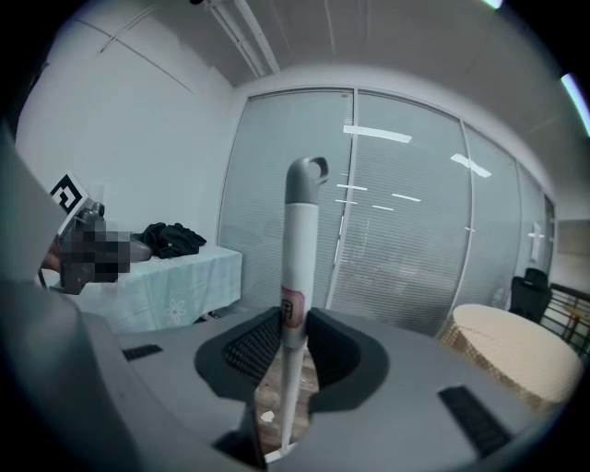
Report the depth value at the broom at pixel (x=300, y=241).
~0.084 meters
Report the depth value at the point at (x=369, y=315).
~0.919 meters
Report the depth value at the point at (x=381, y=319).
~0.895 meters
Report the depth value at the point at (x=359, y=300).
~0.938 meters
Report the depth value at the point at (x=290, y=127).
~1.017 meters
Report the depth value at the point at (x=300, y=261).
~0.088 meters
